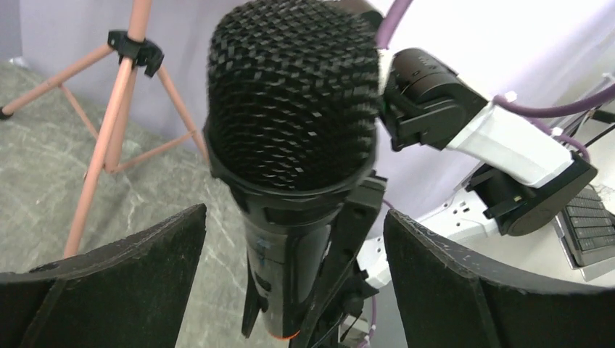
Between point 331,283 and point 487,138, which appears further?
point 487,138

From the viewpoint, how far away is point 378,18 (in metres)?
0.205

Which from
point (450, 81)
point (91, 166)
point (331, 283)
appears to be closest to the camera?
point (331, 283)

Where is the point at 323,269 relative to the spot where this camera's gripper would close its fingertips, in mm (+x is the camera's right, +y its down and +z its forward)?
(17, 42, 50)

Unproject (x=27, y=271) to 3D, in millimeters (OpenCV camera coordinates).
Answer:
(-355, 121, 393)

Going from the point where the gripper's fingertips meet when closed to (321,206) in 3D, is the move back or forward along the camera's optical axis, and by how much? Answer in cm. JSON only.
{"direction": "back", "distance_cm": 5.5}

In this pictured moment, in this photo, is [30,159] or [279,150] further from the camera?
[30,159]

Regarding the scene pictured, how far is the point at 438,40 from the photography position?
554 mm

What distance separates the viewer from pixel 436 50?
0.564m

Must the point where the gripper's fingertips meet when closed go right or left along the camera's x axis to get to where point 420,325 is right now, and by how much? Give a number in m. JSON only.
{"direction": "right", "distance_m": 0.042}

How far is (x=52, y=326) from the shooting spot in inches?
2.39

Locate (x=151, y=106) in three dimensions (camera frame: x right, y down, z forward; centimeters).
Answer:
(-34.6, -15.5, 69.3)

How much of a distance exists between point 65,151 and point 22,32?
0.305 m

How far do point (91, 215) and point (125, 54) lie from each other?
10.37 inches

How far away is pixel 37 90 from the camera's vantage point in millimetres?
475

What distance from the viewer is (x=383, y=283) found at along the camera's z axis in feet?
1.517

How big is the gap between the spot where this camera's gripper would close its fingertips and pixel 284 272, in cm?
2.8

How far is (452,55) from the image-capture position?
1.856ft

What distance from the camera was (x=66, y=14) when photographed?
0.602 m

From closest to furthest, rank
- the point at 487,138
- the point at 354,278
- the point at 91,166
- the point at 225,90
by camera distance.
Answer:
the point at 225,90, the point at 487,138, the point at 91,166, the point at 354,278

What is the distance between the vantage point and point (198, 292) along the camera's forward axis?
482 mm

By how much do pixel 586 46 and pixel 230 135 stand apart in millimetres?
718

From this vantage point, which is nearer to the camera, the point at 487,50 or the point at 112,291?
the point at 112,291

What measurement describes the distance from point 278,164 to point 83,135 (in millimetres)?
652

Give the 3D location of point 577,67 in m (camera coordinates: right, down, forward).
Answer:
(0.491, -0.197, 0.561)

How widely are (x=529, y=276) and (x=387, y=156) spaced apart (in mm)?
646

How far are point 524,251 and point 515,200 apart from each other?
2.045 feet
